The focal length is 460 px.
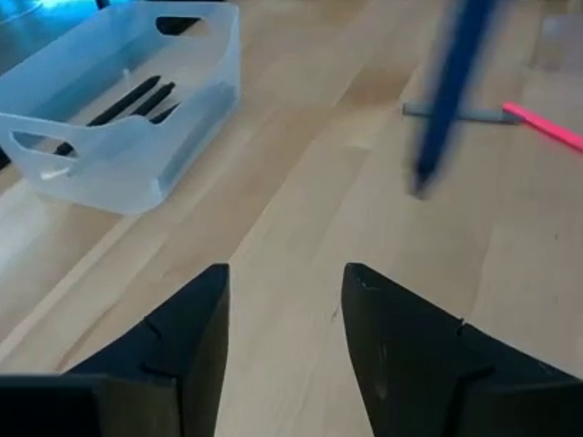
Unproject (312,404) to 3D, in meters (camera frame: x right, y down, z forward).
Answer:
(0.009, 0.089, 0.223)

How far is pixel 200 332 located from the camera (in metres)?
0.072

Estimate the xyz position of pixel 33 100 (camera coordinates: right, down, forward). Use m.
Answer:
(-0.215, -0.098, 0.363)

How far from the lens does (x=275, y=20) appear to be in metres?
0.560

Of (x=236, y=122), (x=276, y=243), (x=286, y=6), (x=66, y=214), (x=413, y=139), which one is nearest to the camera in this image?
(x=276, y=243)

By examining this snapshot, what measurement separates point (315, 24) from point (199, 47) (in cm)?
17.1

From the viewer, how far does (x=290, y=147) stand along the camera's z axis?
372mm

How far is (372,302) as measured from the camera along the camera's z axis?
8.6 centimetres

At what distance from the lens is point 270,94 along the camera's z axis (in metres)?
0.434

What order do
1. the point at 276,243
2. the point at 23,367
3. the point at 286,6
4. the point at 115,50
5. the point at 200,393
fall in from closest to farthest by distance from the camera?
the point at 200,393
the point at 23,367
the point at 276,243
the point at 115,50
the point at 286,6

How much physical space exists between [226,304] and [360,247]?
0.205 metres

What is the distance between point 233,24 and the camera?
14.90 inches

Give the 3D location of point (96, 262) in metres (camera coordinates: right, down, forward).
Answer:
(-0.129, 0.029, 0.294)

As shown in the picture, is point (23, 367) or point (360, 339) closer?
point (360, 339)

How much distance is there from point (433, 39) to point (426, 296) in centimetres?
32.8

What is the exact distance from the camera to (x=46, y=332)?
0.257m

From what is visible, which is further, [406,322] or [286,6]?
[286,6]

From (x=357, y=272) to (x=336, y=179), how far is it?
24.2 cm

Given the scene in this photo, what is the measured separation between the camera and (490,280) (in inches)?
10.64

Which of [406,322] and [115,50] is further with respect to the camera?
[115,50]

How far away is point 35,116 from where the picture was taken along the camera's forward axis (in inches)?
14.57

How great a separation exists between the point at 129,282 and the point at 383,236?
0.162m

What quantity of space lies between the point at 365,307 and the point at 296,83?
1.265ft
